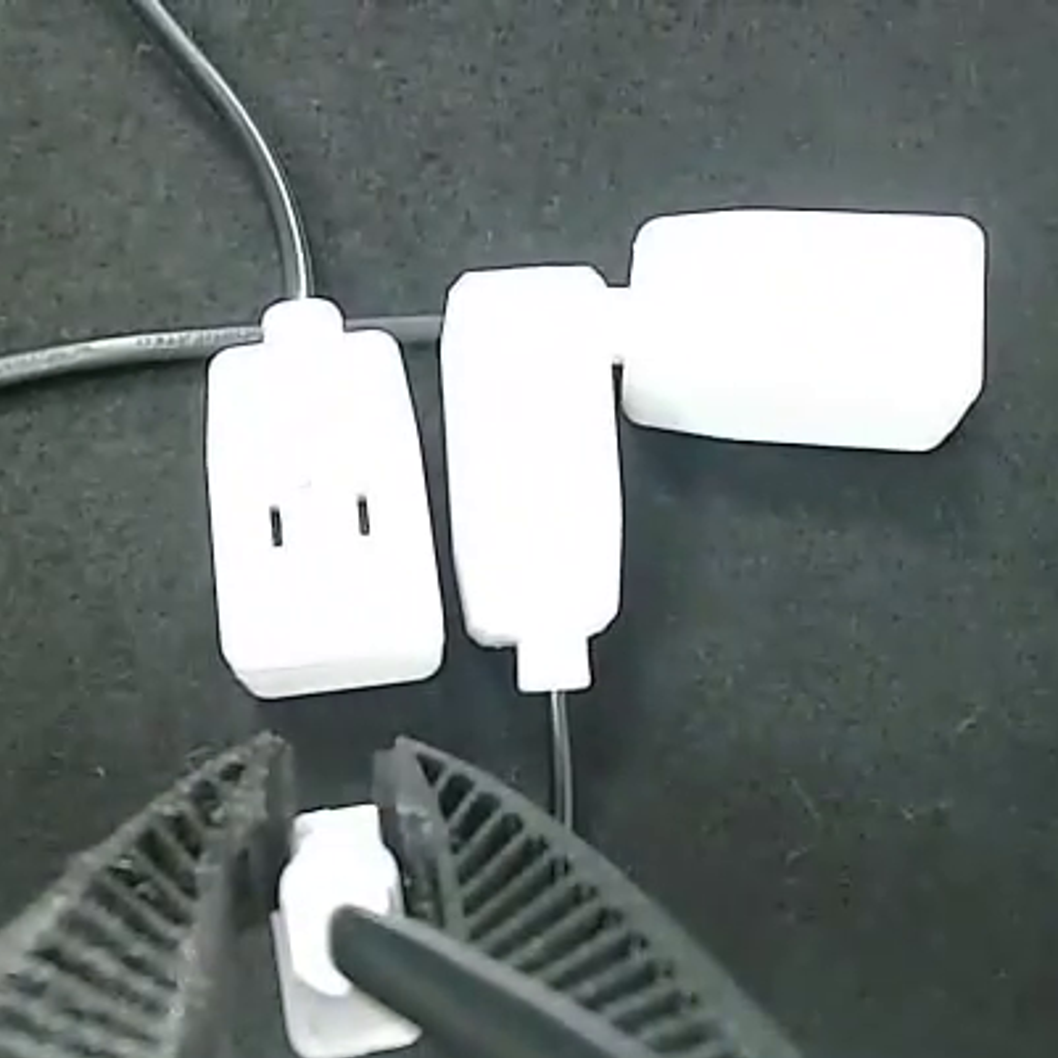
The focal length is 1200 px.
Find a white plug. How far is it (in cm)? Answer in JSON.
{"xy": [328, 605], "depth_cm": 15.7}
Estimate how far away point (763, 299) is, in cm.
16.6
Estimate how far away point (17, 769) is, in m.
0.17
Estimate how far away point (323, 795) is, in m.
0.17
